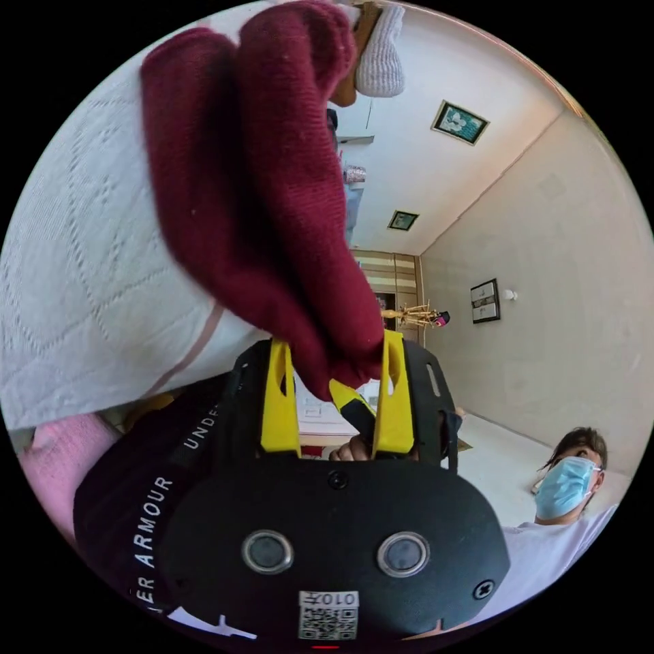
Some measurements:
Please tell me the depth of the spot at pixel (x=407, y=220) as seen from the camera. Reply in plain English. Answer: That's 3.36 m.
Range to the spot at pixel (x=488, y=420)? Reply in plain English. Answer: 2.20 m or so.
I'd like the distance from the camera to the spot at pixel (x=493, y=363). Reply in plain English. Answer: That's 2.29 m.
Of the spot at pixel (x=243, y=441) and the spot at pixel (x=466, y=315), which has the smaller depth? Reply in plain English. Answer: I'd say the spot at pixel (x=243, y=441).
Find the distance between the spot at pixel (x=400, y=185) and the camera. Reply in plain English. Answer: Depth: 2.45 m.
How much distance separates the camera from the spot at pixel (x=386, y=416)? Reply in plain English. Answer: It's roughly 0.07 m from the lens.
